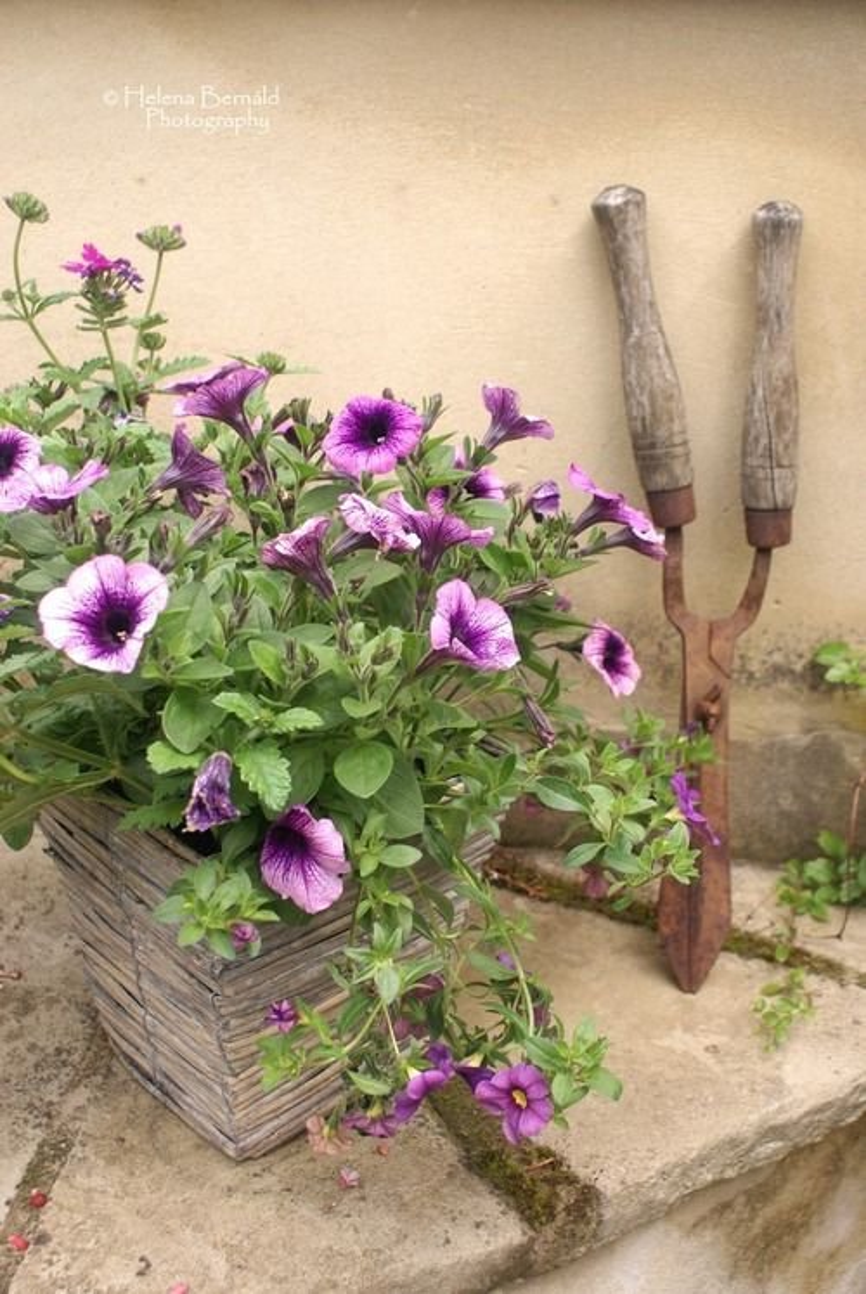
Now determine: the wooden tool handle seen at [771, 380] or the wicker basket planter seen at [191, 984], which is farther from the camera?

the wooden tool handle

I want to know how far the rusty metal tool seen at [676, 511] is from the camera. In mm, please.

1262 mm

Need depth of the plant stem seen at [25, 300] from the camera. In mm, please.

1135 mm

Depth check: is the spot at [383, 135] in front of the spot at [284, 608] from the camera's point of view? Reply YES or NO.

NO

